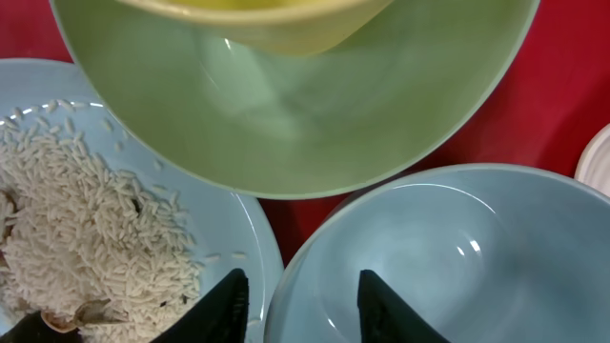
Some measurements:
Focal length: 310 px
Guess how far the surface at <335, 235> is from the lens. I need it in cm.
~12.7 cm.
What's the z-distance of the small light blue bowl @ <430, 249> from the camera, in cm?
~13.2 cm.
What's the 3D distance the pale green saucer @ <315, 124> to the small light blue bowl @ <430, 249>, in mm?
~73 mm.
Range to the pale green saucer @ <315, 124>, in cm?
~12.2 cm.
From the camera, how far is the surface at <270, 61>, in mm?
~121 mm.
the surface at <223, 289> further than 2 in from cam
Yes.
